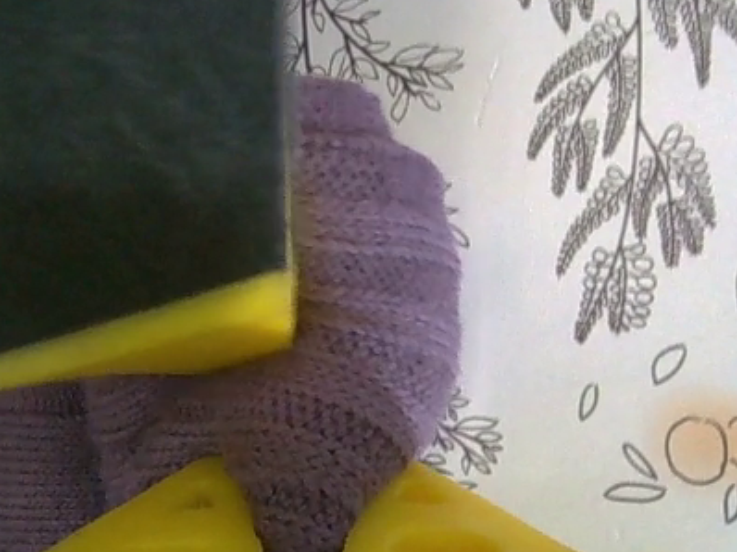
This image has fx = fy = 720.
- The point at (691, 212): how much farther than the point at (221, 197)?
- Roughly 5.9cm.
- What's the depth to the point at (130, 478)?
- 9.9cm.
- What's the depth to the point at (328, 521)?
- Its depth is about 7.6cm.
- What is the distance between the camera and the point at (552, 362)?
- Maybe 11.2cm.
